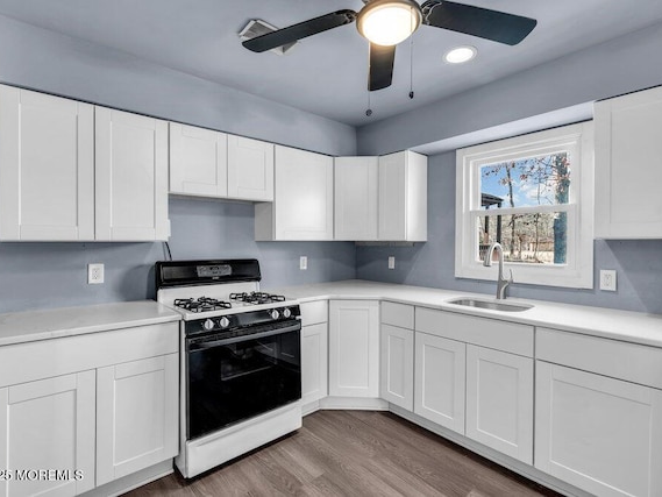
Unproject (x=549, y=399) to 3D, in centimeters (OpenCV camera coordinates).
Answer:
(116, 80, 183)

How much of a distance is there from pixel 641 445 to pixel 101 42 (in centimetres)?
354

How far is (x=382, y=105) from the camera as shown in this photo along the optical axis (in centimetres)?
304

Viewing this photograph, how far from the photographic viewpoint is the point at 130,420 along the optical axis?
1.91 meters

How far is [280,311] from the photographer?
243 centimetres

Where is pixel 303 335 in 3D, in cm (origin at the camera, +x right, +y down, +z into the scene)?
(-21, 65, 265)

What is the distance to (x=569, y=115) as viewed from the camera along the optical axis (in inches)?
89.3

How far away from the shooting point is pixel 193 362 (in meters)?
2.02

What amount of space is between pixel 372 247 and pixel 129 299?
2.24 meters

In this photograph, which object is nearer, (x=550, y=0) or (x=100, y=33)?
(x=550, y=0)

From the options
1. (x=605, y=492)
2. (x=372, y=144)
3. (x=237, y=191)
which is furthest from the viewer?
(x=372, y=144)

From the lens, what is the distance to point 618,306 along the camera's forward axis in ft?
7.05

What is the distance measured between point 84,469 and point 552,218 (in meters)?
3.21

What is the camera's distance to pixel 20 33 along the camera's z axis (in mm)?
1952

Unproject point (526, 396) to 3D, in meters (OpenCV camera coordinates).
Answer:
(1.08, 0.82, 1.92)

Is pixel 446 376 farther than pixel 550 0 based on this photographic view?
Yes

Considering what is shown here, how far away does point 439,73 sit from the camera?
2.44 meters

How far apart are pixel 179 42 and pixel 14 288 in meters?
1.72

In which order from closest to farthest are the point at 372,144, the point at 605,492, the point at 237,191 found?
the point at 605,492 < the point at 237,191 < the point at 372,144

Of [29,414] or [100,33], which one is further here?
[100,33]

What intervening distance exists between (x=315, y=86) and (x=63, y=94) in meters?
1.60

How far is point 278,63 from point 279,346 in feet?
6.26

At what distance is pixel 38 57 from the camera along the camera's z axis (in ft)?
6.56
